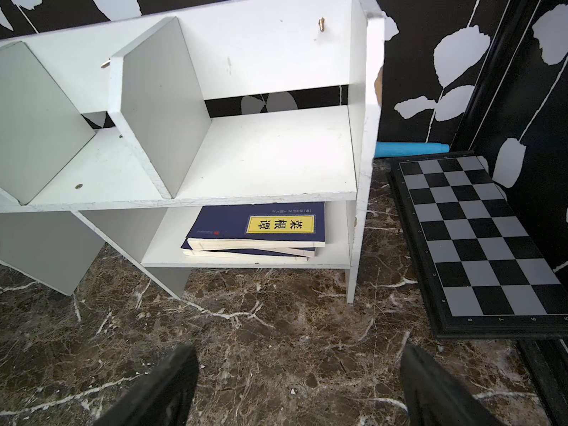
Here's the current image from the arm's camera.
Of the checkered board @ (474, 228) and the spot at (90, 96), which is a longer way from the camera?
the checkered board @ (474, 228)

Report the point-to-point distance between the spot at (311, 39) and the checkered board @ (474, 228). I need it in cm.
roughly 38.5 cm

What distance is the spot at (121, 167) from the camera at (cm)?
roughly 30.0 cm

What's the distance from my viewpoint to the spot at (17, 394) (cm)?
roughly 39.7 cm

